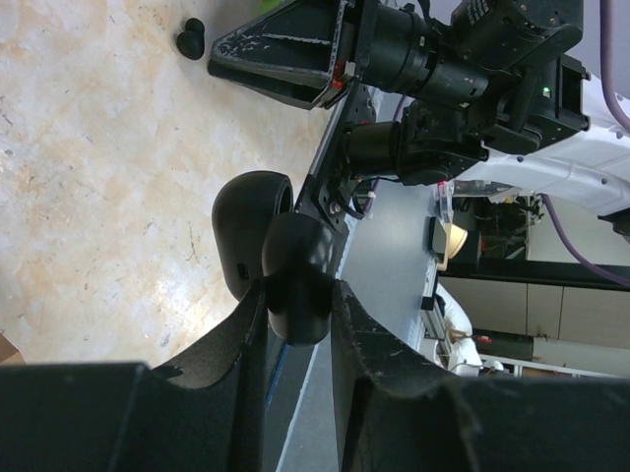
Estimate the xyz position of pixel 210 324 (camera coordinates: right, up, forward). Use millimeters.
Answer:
(-80, -68, 322)

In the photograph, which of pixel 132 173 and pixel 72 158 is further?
pixel 132 173

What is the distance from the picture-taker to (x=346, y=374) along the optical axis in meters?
0.095

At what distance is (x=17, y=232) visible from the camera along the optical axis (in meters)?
0.197

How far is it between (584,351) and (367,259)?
13.959 ft

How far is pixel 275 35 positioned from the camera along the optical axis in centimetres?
28.4

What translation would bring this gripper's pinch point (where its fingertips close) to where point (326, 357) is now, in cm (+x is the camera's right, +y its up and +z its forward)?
(1.7, -12.1, 34.4)

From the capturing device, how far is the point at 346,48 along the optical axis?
29.5cm

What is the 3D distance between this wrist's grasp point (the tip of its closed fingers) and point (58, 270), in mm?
145

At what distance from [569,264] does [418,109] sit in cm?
422.7

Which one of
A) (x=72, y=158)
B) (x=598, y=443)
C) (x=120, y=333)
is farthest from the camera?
(x=120, y=333)

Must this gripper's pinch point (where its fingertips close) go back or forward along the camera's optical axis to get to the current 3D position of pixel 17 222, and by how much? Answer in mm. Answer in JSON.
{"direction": "forward", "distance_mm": 48}

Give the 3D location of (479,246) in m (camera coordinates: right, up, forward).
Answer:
(1.575, -0.100, 4.112)

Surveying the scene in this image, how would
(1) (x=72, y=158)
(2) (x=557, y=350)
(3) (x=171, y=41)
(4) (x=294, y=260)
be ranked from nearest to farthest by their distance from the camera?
(4) (x=294, y=260) < (1) (x=72, y=158) < (3) (x=171, y=41) < (2) (x=557, y=350)

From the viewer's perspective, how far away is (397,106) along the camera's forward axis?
690 millimetres

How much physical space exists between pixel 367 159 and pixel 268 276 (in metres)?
0.373

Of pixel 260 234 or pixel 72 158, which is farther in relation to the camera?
pixel 72 158

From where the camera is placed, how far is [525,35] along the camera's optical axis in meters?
0.270

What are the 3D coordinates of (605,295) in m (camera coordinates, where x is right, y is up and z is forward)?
(2.676, -0.549, 3.961)

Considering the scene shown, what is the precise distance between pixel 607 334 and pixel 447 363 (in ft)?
12.364

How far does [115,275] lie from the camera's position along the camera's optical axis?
0.246m

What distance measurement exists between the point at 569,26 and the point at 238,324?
285 mm

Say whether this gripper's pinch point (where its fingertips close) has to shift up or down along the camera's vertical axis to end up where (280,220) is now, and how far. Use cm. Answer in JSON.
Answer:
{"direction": "up", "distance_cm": 2.4}

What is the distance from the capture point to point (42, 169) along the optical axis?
20.6 centimetres

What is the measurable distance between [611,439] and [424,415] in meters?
0.018

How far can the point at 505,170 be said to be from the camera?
437 millimetres

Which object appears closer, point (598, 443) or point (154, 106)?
point (598, 443)
